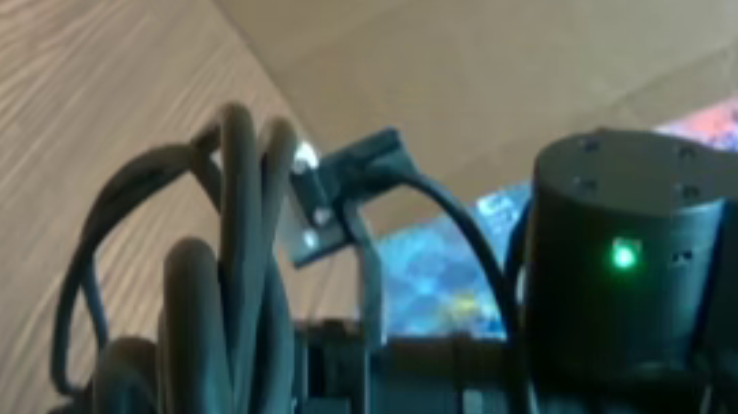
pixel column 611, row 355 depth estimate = 0.28 m
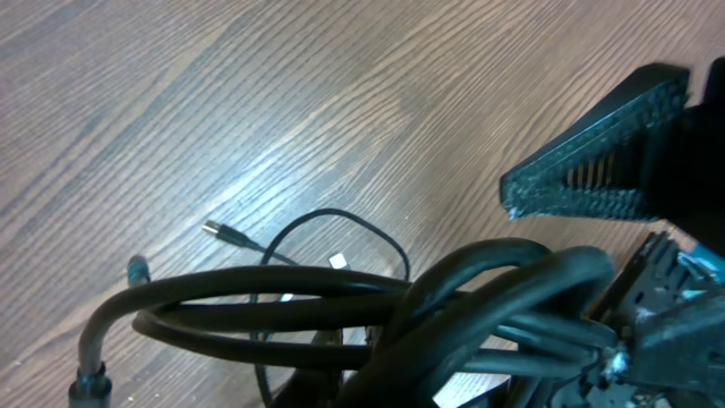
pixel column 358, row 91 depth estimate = 0.38 m
